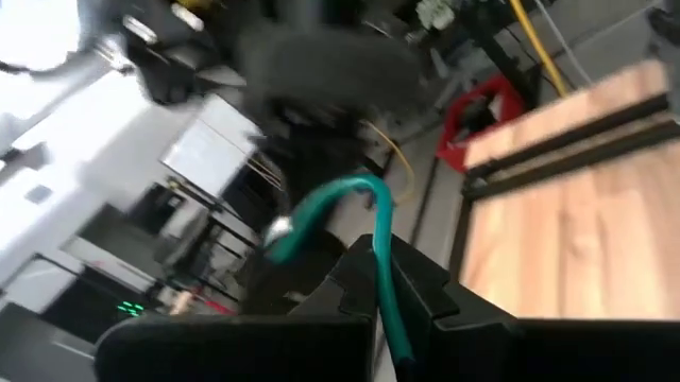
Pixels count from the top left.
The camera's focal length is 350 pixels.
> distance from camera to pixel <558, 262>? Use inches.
Roughly 16.4 inches.
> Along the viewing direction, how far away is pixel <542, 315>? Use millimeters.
391 millimeters from the camera.
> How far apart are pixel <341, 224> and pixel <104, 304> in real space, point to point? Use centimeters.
I get 232.2 centimeters.
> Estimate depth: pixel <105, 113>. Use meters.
The depth is 3.593 meters.
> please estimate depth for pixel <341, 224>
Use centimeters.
321.0 centimeters from the camera.
